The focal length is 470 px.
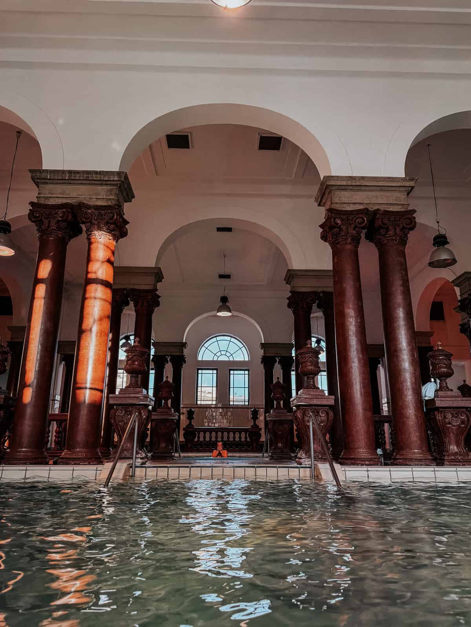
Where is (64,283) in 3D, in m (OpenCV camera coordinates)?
(-6.21, -1.09, 17.08)

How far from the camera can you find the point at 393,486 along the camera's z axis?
5.06m

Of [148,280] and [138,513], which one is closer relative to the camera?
[138,513]

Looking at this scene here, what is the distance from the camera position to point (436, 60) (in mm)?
7754

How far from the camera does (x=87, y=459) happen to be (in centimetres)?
621

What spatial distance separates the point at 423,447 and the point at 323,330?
1805cm

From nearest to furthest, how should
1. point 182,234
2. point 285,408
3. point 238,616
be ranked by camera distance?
1. point 238,616
2. point 182,234
3. point 285,408

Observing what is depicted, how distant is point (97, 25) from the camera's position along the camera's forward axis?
23.8ft

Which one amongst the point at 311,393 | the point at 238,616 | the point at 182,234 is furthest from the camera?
the point at 182,234

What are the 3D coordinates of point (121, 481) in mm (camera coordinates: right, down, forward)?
(-1338, 1967, 5480)

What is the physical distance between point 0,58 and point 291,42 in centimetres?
465

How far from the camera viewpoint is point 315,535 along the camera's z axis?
8.02ft

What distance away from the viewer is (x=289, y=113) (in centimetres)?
763

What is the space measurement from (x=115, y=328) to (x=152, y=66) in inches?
219

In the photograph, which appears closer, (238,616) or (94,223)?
(238,616)

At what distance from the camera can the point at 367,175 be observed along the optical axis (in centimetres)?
743

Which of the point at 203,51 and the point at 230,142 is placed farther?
the point at 230,142

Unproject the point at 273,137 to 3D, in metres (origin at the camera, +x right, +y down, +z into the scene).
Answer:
(0.77, -3.57, 9.48)

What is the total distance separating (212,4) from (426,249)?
32.2ft

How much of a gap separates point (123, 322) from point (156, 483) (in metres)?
18.2

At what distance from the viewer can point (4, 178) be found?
35.9ft

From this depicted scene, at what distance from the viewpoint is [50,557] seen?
2008 mm

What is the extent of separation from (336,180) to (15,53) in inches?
217
